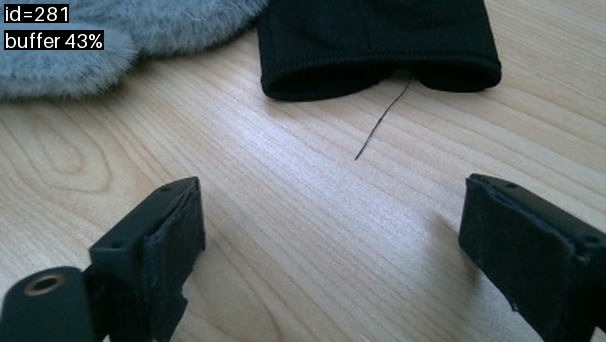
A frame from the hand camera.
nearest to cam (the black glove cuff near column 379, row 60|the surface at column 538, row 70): The black glove cuff near column 379, row 60.
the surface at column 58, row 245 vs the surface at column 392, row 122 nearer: The surface at column 58, row 245.
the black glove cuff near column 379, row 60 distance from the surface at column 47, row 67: 11.6 cm.
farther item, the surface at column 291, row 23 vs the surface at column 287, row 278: The surface at column 291, row 23.
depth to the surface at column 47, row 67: 11.4 cm.
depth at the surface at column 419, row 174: 11.5 cm.
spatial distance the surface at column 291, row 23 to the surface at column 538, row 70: 10.5 cm.
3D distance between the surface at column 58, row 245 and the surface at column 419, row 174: 11.8 cm.
